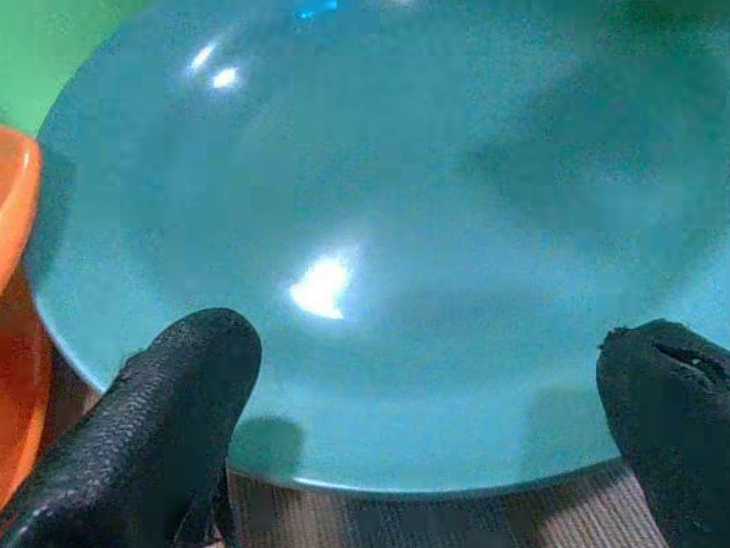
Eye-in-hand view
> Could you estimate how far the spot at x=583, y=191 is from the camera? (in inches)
approx. 6.1 in
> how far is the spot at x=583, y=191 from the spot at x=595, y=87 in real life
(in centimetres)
approx. 4.5 cm
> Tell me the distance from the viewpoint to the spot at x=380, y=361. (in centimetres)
approx. 13.3 cm
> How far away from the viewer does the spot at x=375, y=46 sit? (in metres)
approx. 0.221 m
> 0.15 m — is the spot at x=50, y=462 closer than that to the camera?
yes
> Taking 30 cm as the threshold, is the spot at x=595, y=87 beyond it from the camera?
no
